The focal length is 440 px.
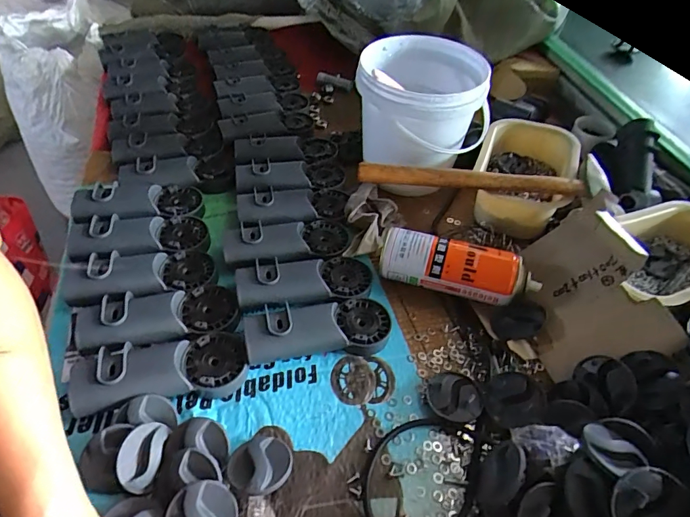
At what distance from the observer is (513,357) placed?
492mm

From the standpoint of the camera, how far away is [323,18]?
1.054 meters

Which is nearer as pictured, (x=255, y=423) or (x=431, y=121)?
(x=255, y=423)

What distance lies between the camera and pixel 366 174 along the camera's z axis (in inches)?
23.01

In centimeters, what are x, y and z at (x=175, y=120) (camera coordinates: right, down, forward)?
(-28.9, -23.6, 75.5)

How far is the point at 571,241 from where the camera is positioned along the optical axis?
20.67 inches

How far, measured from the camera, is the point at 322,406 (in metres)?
0.454

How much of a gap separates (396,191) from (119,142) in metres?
0.439

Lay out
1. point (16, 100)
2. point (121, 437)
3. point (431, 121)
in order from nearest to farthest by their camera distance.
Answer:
point (121, 437), point (431, 121), point (16, 100)

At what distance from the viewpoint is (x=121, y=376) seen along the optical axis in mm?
422

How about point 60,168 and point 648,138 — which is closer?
point 648,138

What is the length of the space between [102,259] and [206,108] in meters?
0.368

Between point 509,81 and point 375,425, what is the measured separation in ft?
2.409

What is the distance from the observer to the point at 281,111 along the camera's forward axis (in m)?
0.798

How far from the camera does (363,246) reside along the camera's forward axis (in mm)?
590

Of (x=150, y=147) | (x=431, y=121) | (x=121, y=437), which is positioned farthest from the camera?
(x=150, y=147)

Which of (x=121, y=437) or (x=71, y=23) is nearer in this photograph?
(x=121, y=437)

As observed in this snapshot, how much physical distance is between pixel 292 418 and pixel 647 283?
0.462 m

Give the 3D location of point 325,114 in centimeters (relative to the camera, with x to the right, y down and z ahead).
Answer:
(-3.6, -27.4, 84.1)

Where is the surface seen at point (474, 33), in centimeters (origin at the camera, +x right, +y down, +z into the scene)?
(25.1, -43.8, 85.8)

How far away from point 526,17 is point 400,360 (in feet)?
2.430

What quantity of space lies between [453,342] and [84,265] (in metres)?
0.443

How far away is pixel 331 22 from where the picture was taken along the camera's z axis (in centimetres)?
102.2
